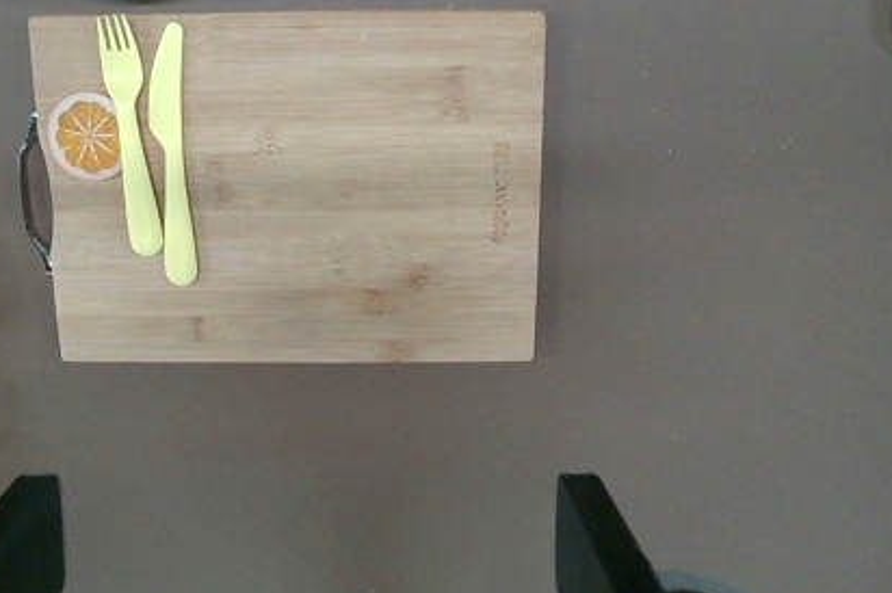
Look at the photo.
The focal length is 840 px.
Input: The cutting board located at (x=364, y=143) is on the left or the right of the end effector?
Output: right
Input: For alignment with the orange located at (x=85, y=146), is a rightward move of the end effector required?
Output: no
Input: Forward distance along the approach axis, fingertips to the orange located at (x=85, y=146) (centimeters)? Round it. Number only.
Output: 39
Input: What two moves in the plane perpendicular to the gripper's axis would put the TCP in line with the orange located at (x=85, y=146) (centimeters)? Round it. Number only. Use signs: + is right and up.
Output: [-17, 5]
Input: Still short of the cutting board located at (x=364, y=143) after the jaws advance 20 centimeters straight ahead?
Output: yes
